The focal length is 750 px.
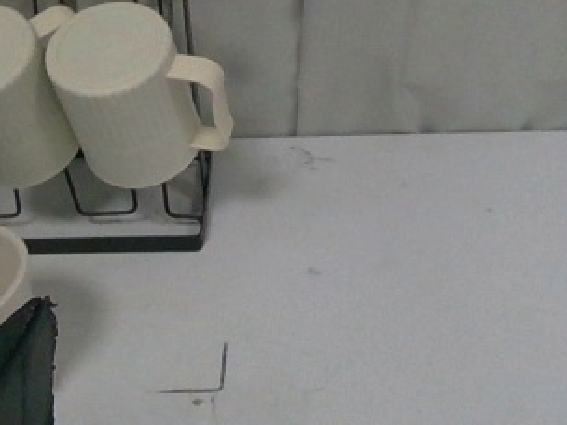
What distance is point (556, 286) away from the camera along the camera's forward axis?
49.5cm

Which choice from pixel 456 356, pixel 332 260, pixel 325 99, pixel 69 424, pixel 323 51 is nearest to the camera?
pixel 69 424

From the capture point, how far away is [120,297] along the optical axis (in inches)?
19.12

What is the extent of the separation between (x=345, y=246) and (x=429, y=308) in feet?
0.257

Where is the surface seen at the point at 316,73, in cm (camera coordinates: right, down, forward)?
(2.6, -11.2, 58.9)

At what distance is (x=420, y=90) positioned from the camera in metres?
0.612

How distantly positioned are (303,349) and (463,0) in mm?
287

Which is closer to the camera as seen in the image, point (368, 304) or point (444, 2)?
point (368, 304)

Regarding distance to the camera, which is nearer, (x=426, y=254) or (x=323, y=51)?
(x=426, y=254)

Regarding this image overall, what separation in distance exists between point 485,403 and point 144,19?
0.289m

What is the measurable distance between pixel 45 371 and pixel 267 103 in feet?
1.736

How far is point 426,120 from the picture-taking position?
0.640 m

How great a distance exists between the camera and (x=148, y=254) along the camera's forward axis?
0.521 metres

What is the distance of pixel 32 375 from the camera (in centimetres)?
9.2

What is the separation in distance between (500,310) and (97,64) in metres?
0.289

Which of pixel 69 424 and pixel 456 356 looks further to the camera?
pixel 456 356

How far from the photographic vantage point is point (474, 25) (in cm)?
56.5

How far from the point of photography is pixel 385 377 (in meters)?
0.434

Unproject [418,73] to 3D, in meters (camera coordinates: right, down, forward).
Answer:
(0.110, -0.113, 0.598)

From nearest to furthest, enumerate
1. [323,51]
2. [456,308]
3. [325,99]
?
[456,308] → [323,51] → [325,99]

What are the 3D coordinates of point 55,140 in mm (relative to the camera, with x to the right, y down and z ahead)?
(-141, -45, 453)

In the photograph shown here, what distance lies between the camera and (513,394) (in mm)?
425

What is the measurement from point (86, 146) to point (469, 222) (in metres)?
0.279
